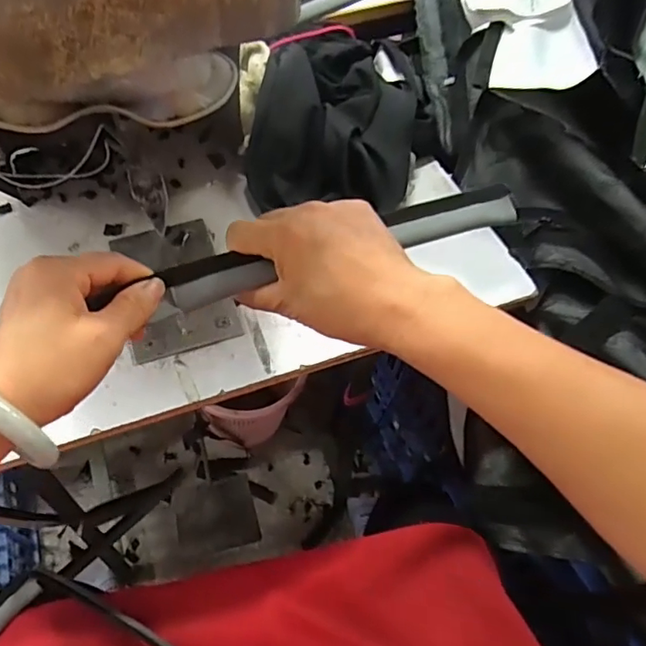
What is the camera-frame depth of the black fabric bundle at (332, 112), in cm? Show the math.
Opposite edges: (332, 32), (332, 200)
Physical size across the line of sight ≈ 17.1 cm
Size in pixels = 200 - 32 = 168 px
Focal length ≈ 530 px
Distance from the camera = focal length · physical size / size in pixels = 530 · 17.1 / 168 = 53.9 cm
